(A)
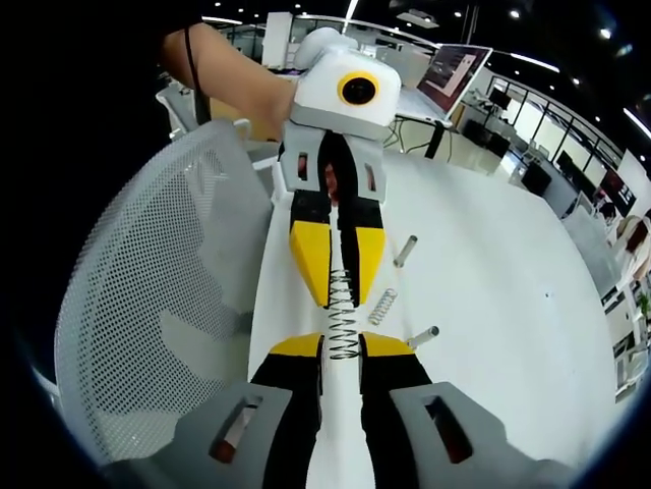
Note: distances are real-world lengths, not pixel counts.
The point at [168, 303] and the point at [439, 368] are 30.8 cm apart.
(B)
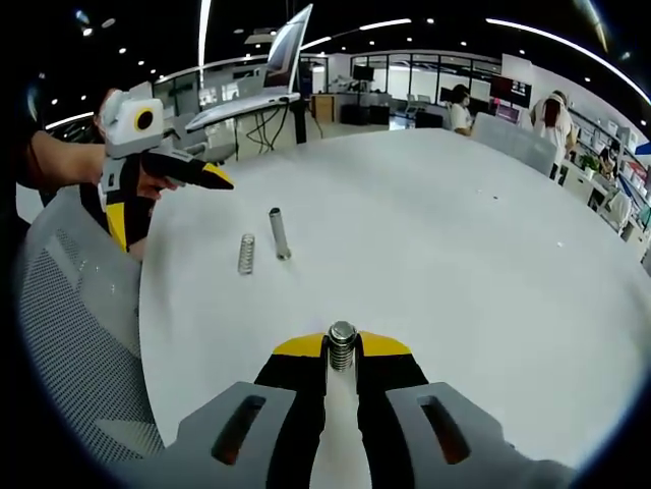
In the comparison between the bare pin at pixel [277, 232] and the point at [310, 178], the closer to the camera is the bare pin at pixel [277, 232].
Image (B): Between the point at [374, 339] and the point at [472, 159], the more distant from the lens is the point at [472, 159].
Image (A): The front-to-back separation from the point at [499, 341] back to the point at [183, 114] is 21.9 cm.
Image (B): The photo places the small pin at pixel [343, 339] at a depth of 11.0 cm.
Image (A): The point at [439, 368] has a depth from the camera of 20.9 cm.
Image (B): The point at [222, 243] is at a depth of 24.4 cm.
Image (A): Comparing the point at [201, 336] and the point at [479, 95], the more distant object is the point at [479, 95].
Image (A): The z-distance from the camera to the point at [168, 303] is 15.2 cm.
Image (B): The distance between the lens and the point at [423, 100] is 445.7 cm.
